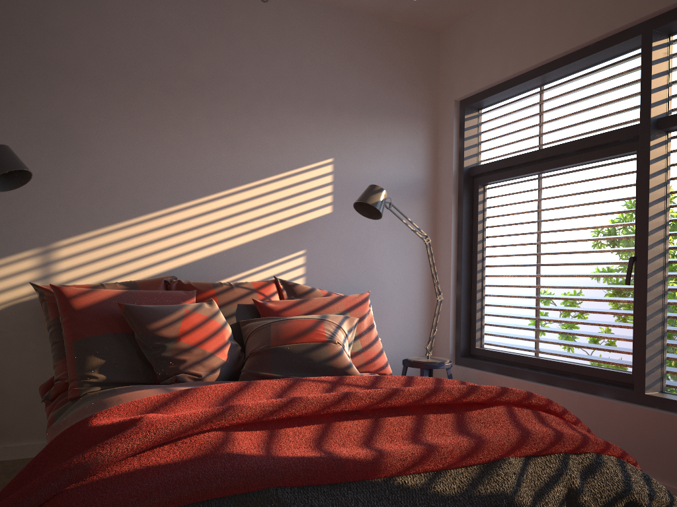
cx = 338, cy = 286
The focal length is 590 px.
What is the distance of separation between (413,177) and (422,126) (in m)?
0.39

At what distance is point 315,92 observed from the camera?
399cm

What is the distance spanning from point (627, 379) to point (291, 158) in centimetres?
243

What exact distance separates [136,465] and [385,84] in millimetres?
3415

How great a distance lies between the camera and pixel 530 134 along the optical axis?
3.82 metres

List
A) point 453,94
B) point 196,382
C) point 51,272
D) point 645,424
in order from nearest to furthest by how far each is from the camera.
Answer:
point 196,382 → point 645,424 → point 51,272 → point 453,94

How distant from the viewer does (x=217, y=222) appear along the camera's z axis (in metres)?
3.71

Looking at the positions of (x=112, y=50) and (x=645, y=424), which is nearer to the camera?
(x=645, y=424)

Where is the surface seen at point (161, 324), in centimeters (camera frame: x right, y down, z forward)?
(-84, 19, 280)

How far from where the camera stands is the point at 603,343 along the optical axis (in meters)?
3.30

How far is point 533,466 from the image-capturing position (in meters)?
1.93

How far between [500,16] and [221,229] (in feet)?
7.52

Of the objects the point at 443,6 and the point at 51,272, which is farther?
the point at 443,6

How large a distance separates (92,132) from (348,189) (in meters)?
1.67

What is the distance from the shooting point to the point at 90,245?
3.39 meters

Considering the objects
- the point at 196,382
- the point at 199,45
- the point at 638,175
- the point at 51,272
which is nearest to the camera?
the point at 196,382

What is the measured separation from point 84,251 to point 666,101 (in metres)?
3.24

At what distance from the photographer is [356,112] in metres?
4.14

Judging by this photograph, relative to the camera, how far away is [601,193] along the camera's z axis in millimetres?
3321

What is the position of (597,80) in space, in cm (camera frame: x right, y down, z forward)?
(148, -118, 336)

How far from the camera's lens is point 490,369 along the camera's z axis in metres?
3.96

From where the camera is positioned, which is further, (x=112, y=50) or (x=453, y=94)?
(x=453, y=94)

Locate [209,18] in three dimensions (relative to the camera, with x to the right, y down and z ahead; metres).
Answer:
(-0.81, -1.68, 3.67)
